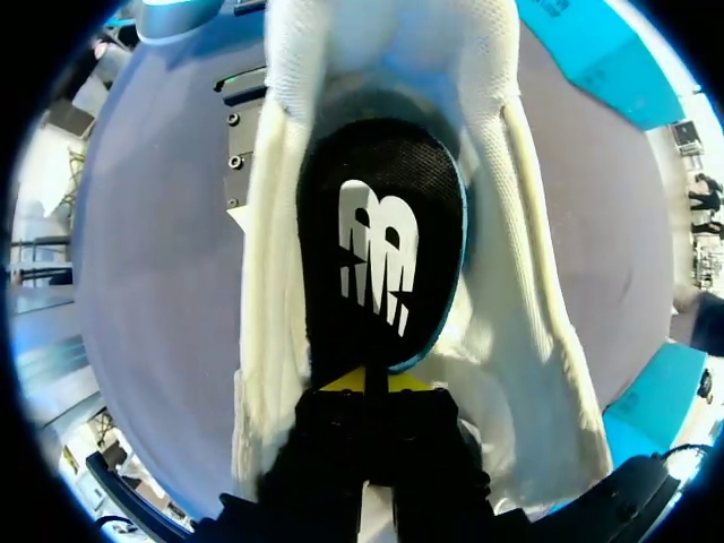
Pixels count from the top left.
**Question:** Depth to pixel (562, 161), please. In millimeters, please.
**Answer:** Roughly 134 millimeters

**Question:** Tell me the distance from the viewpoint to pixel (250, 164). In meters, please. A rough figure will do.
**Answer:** Roughly 0.07 meters

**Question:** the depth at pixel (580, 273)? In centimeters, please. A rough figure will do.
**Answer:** Roughly 14 centimeters

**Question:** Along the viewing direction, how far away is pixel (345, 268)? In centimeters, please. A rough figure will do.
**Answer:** Roughly 10 centimeters

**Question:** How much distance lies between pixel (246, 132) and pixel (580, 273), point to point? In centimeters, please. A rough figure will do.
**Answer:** Roughly 23 centimeters

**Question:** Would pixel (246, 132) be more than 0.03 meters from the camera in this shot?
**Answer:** Yes

